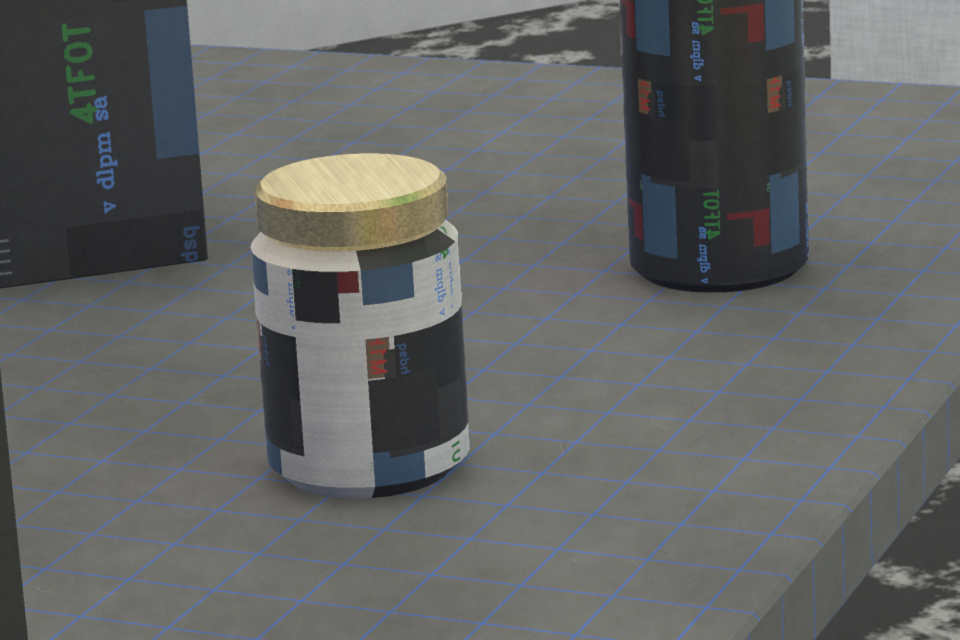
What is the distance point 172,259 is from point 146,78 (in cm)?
7.2

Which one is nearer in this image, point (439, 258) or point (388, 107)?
point (439, 258)

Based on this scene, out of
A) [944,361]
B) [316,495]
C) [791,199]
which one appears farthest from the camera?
[791,199]

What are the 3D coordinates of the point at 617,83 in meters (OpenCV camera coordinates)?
(0.062, -0.106, 1.534)

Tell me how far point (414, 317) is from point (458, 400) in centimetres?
3.8

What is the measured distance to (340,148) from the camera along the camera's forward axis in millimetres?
1455

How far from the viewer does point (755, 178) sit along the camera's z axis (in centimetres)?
122.6

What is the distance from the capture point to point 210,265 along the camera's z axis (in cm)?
130.6

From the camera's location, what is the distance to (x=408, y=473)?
3.477ft

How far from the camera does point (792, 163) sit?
4.055 feet

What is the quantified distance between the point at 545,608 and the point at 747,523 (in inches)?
3.31

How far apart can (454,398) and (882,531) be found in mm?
140

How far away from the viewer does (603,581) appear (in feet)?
3.26

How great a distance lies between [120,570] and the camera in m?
1.02

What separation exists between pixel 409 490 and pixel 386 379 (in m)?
0.04

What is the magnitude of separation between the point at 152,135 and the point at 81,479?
230 mm

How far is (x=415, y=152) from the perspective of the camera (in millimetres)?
1443

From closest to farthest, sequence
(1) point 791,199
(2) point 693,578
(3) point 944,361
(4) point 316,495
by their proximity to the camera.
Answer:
(2) point 693,578
(4) point 316,495
(3) point 944,361
(1) point 791,199

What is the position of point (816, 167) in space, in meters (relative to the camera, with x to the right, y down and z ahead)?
(0.136, -0.062, 1.390)

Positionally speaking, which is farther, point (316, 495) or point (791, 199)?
point (791, 199)

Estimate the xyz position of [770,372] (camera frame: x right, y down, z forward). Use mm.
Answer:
(98, 18, 1157)

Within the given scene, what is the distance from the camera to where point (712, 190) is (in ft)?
4.02
